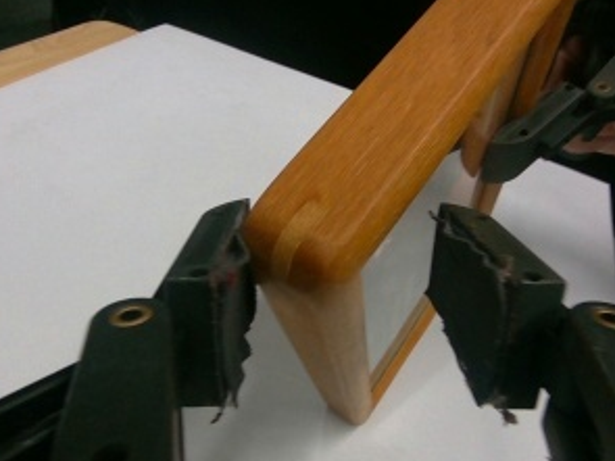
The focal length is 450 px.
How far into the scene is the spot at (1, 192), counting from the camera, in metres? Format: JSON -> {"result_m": 0.284}
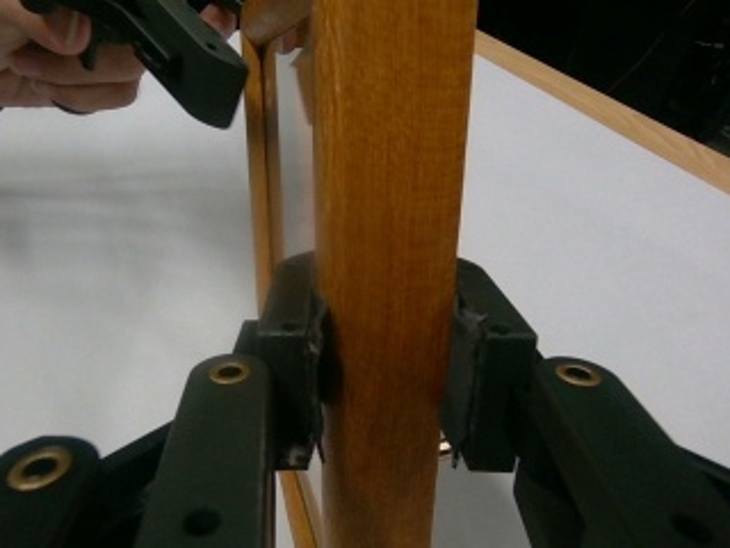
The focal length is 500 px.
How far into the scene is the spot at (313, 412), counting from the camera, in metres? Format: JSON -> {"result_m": 0.076}
